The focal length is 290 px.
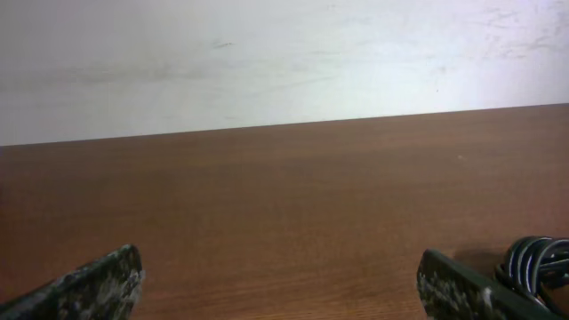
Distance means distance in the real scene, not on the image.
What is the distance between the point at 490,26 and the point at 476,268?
1.691 feet

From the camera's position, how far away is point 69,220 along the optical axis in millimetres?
384

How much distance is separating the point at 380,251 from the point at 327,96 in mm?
375

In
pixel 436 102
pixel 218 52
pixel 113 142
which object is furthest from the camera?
pixel 436 102

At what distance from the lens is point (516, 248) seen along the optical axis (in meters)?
0.263

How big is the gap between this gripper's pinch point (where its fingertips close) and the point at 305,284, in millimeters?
210

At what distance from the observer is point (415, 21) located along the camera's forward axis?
0.552 meters

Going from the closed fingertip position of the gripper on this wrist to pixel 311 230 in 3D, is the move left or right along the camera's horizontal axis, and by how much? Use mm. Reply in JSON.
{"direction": "right", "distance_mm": 33}

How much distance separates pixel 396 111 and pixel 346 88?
0.438 ft

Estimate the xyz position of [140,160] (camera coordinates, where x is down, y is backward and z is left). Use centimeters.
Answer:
(-0.1, -52.2, 26.2)

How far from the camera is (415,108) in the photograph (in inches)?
25.34

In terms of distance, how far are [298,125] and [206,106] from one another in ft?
0.641

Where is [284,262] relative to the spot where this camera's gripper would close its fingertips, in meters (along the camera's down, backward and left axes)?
(0.075, -0.214, 0.000)

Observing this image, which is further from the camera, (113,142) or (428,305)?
(113,142)

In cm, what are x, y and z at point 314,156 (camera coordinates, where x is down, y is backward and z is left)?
(-0.9, -50.7, -5.1)

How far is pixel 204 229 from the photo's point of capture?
0.359m

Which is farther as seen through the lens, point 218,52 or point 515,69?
point 515,69

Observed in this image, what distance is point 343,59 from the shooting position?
573 millimetres

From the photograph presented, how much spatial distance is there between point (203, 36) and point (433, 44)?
0.452 meters

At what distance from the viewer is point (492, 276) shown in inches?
10.98

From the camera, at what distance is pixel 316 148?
1.738 feet

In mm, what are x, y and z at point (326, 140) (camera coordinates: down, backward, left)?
(-38, -557, -79)

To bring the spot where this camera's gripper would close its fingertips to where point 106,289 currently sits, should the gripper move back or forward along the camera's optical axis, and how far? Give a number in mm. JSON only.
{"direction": "back", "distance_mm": 20}

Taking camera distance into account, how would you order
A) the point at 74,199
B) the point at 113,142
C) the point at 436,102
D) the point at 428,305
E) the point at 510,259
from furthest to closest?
1. the point at 436,102
2. the point at 113,142
3. the point at 74,199
4. the point at 510,259
5. the point at 428,305

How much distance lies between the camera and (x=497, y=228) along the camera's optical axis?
1.110ft

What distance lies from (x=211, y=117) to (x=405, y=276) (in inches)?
18.55
